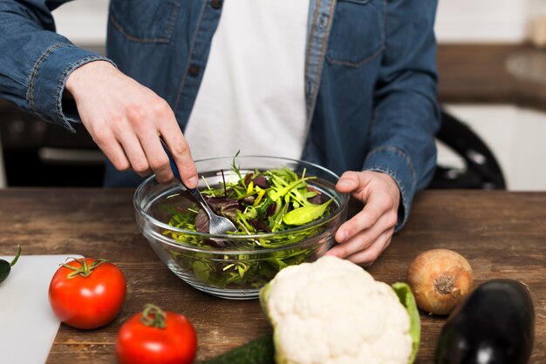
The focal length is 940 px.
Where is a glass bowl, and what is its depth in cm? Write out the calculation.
Location: (235, 260)
Endpoints: (144, 236), (344, 219)
Size in the image = sqrt((344 - 144)^2 + (236 - 219)^2) = 201 px
True size: about 21.3 cm
Distance = focal length * true size / size in the image = 940 * 21.3 / 201 = 99.6 cm
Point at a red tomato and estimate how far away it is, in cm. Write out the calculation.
Location: (87, 293)
Endpoints: (50, 302), (125, 283)
Size in the image = sqrt((125 - 50)^2 + (302 - 283)^2) = 77 px
True size: about 7.9 cm
Distance = focal length * true size / size in the image = 940 * 7.9 / 77 = 96.4 cm
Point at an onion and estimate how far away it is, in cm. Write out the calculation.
Location: (440, 279)
Endpoints: (426, 310), (452, 251)
Size in the image = sqrt((452 - 426)^2 + (310 - 251)^2) = 64 px
True size: about 6.8 cm
Distance = focal length * true size / size in the image = 940 * 6.8 / 64 = 99.9 cm
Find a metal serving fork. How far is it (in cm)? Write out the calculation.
Location: (213, 218)
Endpoints: (160, 138), (226, 232)
Size in the image = sqrt((226 - 160)^2 + (232 - 138)^2) = 115 px
True size: about 12.4 cm
Distance = focal length * true size / size in the image = 940 * 12.4 / 115 = 101.4 cm
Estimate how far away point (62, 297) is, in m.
0.950
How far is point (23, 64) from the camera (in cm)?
110.8
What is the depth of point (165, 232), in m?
0.986
